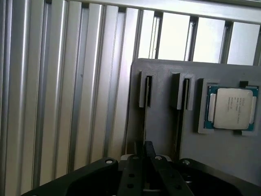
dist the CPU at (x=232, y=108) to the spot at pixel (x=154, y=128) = 83 mm
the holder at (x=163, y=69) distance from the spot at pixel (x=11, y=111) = 177 mm
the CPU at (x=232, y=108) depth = 164 mm
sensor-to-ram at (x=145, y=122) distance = 170 mm
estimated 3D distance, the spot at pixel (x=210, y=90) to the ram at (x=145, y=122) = 75 mm
